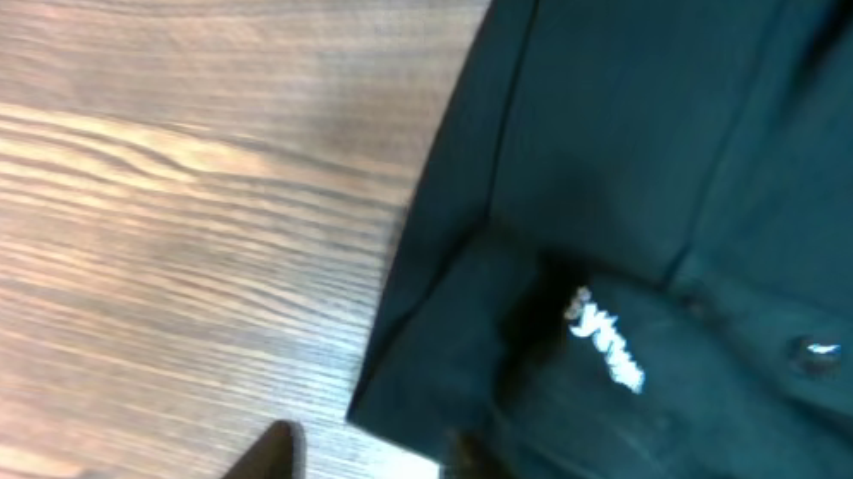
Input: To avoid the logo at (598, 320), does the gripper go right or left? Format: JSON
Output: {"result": "left"}
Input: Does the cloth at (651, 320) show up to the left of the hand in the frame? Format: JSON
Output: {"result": false}
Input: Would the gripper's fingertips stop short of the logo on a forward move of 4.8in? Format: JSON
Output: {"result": false}
